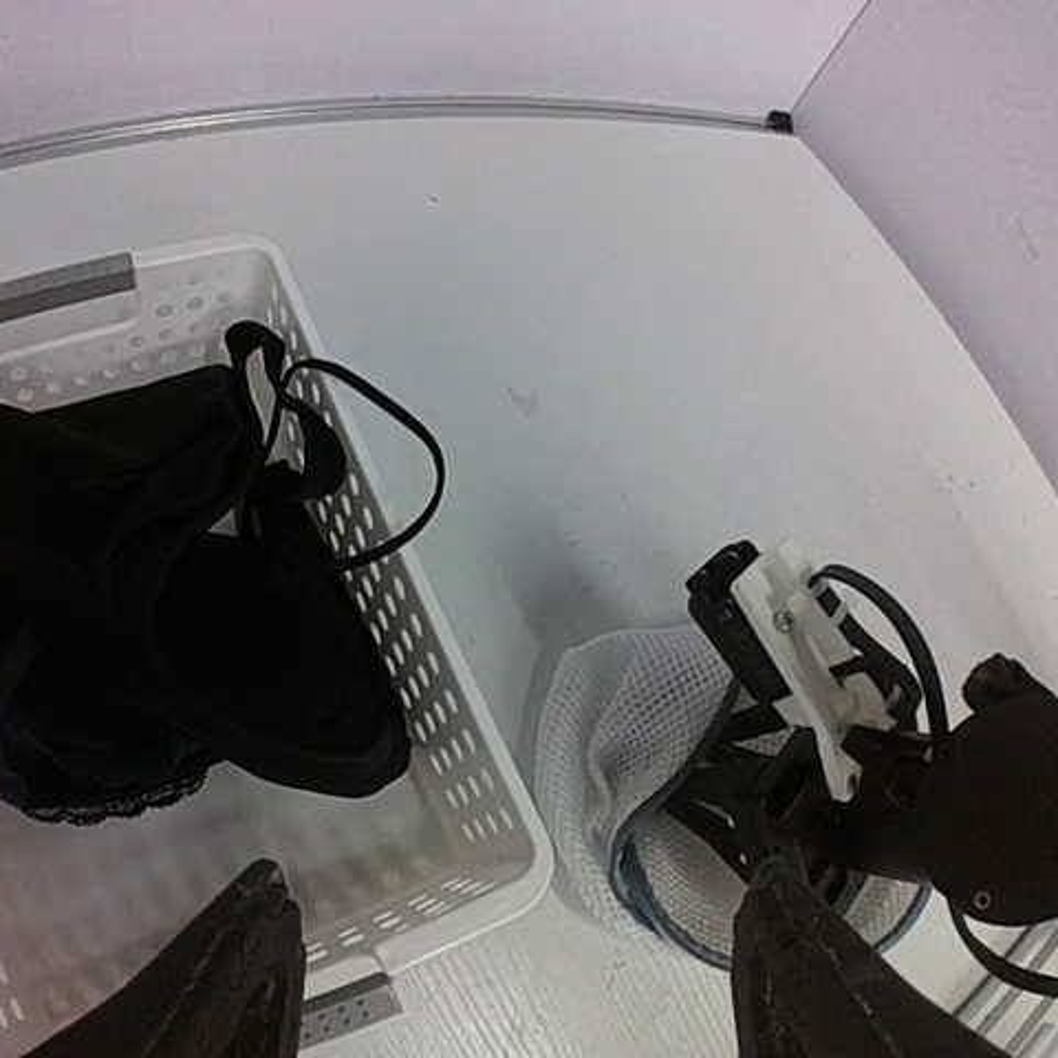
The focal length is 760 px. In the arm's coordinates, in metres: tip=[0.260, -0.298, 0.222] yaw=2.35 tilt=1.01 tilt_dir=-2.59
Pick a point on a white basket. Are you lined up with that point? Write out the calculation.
White basket: at (25, 920)
Where the gripper would land if it went straight down: (344, 904)
Offset right in the image ≈ -0.129 m
Offset up in the image ≈ -0.027 m
Image right, in the arm's axes = (cos(yaw), sin(yaw)) = (cos(2.35), sin(2.35)) = (-0.703, 0.711)
Image up, in the arm's axes = (-sin(yaw), cos(yaw)) = (-0.711, -0.703)
Move = offset right · image right + offset up · image up = -0.129 · (-0.703, 0.711) + (-0.027) · (-0.711, -0.703) = (0.110, -0.073) m
Goal = tip + move = (0.260, -0.298) + (0.110, -0.073) = (0.370, -0.371) m
Length of the move = √(0.110² + (-0.073)²) = 0.132 m
Lined up (within 0.02 m)? 0.132 ≥ 0.02, so no
